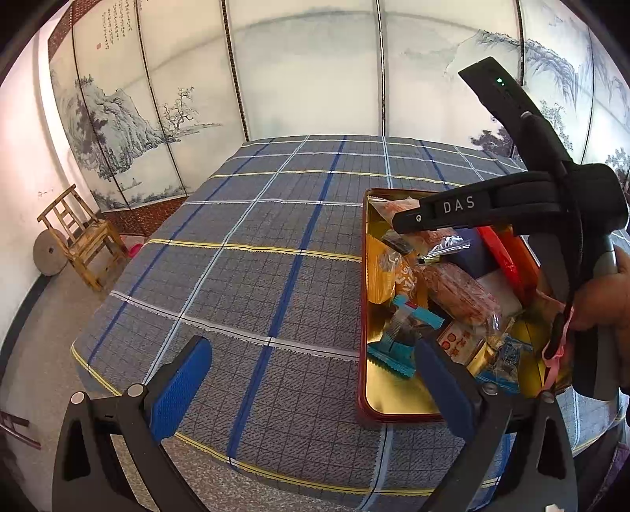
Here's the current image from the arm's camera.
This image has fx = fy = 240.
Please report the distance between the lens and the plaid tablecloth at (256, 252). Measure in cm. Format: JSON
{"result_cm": 27.9}
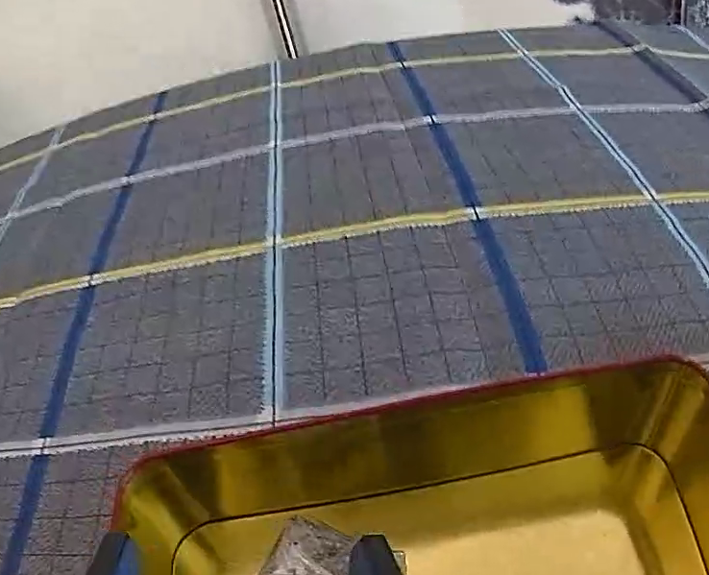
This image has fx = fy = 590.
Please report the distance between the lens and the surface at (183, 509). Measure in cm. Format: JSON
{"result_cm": 17.0}
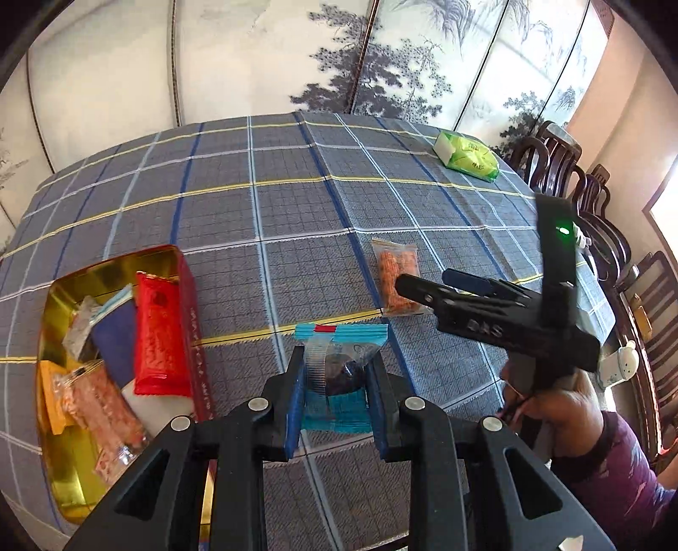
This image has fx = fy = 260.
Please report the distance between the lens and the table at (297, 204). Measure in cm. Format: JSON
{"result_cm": 32.2}
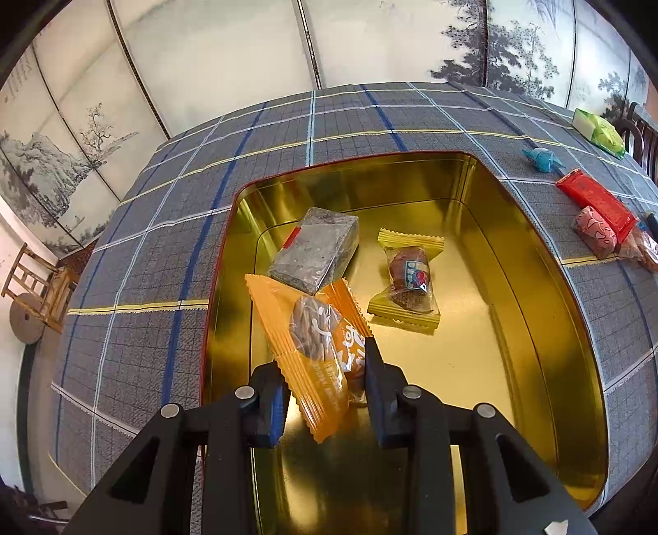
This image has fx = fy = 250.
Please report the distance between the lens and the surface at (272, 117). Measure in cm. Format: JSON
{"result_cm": 37.3}
